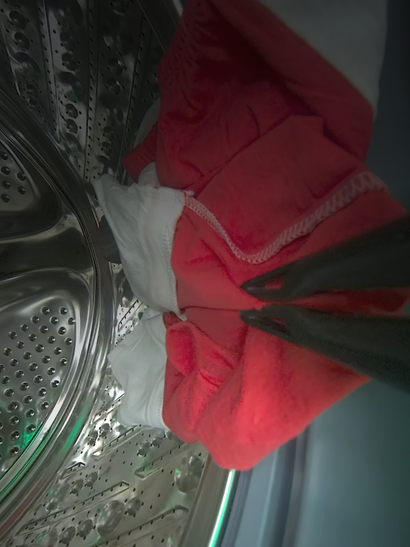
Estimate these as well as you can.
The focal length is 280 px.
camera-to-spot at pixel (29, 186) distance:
337 millimetres.
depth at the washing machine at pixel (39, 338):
339 millimetres.
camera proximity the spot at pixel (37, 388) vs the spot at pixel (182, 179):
The spot at pixel (182, 179).
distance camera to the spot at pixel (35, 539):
262 millimetres.
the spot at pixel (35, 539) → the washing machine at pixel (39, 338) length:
212 millimetres.
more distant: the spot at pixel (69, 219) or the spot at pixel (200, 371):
The spot at pixel (69, 219).
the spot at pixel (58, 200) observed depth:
365 millimetres.
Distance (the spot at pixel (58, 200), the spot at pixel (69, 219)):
27 millimetres.
